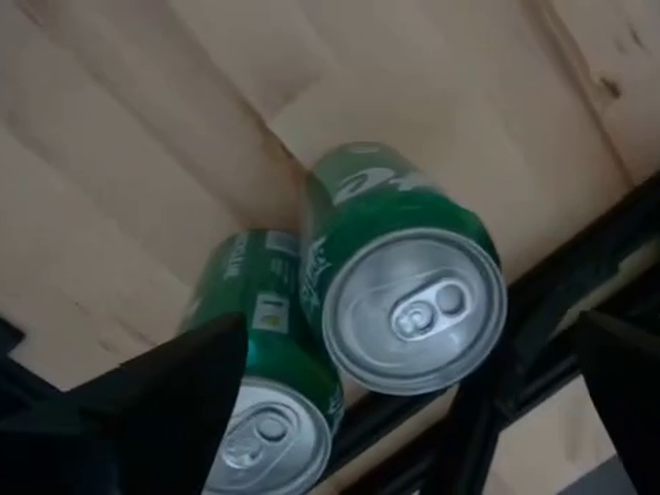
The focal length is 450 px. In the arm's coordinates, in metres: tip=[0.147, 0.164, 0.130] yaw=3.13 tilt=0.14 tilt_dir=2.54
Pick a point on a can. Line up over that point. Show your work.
Can: at (403, 283)
Going straight down, the gripper lands at: (394, 294)
Error right in the picture ≈ 0.003 m
Error up in the picture ≈ 0.003 m
Picture right, in the arm's axes = (cos(yaw), sin(yaw)) = (cos(3.13), sin(3.13)) = (-1.000, 0.012)
Picture up, in the arm's axes = (-sin(yaw), cos(yaw)) = (-0.012, -1.000)
Move = error right * picture right + error up * picture up = 0.003 * (-1.000, 0.012) + 0.003 * (-0.012, -1.000) = (-0.003, -0.003) m
New position = tip + move = (0.147, 0.164) + (-0.003, -0.003) = (0.144, 0.161) m
Length of the move = sqrt((-0.003)^2 + (-0.003)^2) = 0.004 m
Lined up to begin with (within 0.02 m)? 0.004 < 0.02, so yes
